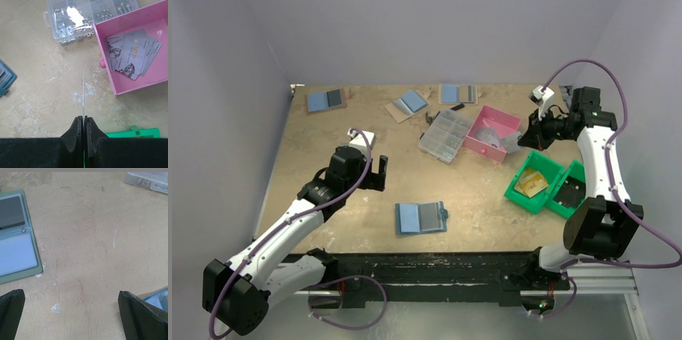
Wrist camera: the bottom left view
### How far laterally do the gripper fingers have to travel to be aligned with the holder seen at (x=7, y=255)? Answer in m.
0.117 m to the left

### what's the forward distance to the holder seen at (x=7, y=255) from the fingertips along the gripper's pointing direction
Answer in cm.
about 12.4 cm

